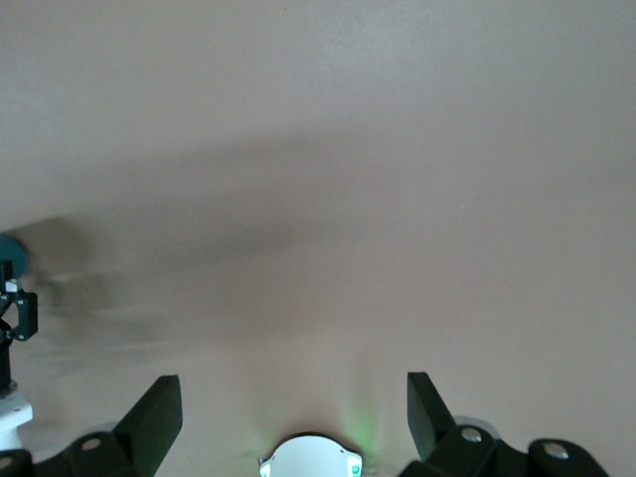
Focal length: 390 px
From the spot at pixel x=496, y=208 to the cup at pixel x=11, y=252 it is 0.674 m.
The distance between the camera and the cup at pixel x=11, y=252 comes out to 0.527 m.
When the spot at pixel x=563, y=450 and the spot at pixel x=496, y=208 are compared by distance to the camera, the closer is the spot at pixel x=563, y=450.
The spot at pixel x=217, y=38 lies at a distance from the spot at pixel x=13, y=163 of about 0.323 m.
Comparing the spot at pixel x=558, y=34 and the spot at pixel x=202, y=462, the smaller distance from the camera belongs to the spot at pixel x=558, y=34.
Looking at the spot at pixel x=400, y=302 and the spot at pixel x=217, y=38, the one further back is the spot at pixel x=400, y=302.
The camera sees the spot at pixel x=13, y=163 at a depth of 0.507 m.
Measured point to point, the spot at pixel x=400, y=302 and the spot at pixel x=202, y=462 are 0.495 m apart.
